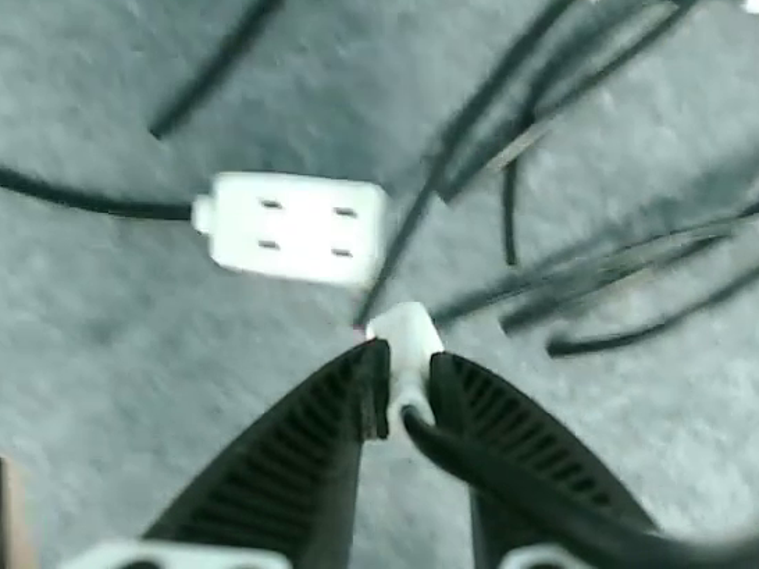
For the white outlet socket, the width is 1.3 inches.
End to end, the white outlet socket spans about 2.5 inches.
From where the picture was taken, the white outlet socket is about 7.6 inches away.
